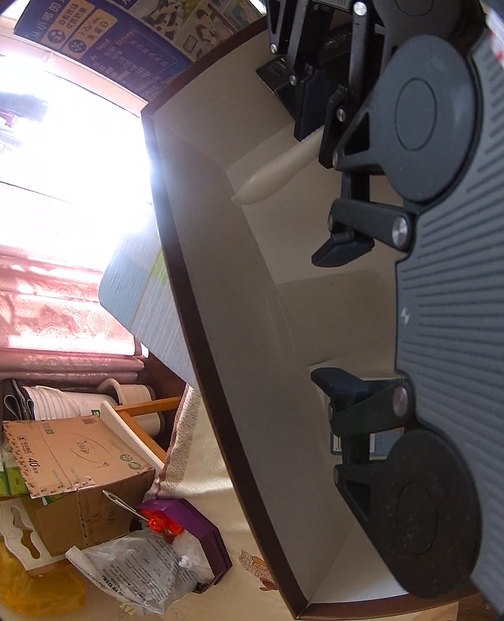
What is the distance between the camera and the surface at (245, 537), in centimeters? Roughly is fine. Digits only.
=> 53
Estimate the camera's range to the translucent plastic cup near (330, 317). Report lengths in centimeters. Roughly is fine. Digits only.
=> 20
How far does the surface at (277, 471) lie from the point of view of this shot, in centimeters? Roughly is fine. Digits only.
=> 12
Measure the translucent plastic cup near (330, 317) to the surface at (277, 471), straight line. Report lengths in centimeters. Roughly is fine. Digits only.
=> 12
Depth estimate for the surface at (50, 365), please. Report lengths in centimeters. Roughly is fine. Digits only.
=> 105
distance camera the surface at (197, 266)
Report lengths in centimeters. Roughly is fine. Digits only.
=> 15
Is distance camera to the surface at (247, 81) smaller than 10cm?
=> no
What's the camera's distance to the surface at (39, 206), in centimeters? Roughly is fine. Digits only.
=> 96
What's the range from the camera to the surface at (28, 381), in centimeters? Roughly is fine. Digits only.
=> 96
